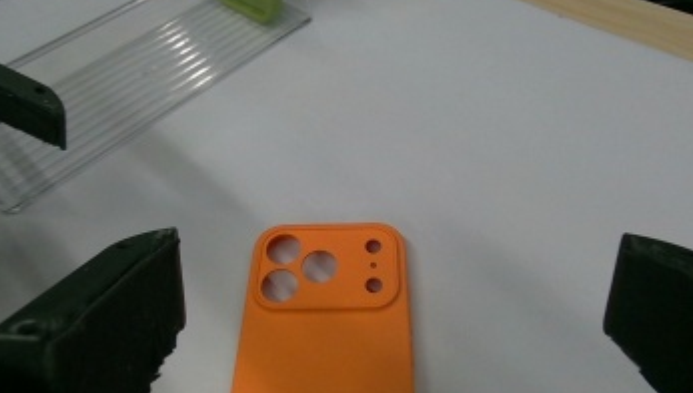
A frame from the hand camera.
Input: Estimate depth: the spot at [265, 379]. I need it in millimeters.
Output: around 177 mm
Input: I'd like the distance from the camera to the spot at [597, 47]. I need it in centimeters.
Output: around 30.4 cm
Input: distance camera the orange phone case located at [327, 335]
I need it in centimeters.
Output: around 18.5 cm
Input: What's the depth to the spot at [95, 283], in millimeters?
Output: around 65 mm
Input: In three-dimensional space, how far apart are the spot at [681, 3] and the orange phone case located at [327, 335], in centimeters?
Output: around 180.0 cm
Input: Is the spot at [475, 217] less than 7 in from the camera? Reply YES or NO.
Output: NO
